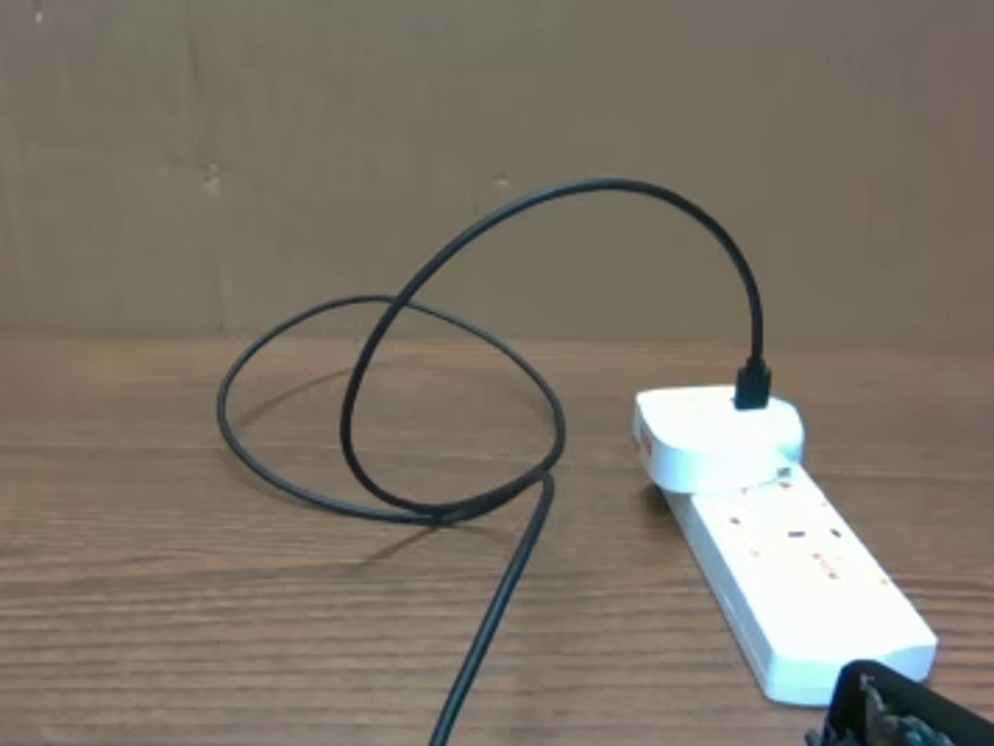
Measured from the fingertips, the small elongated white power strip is 29.7 cm away.
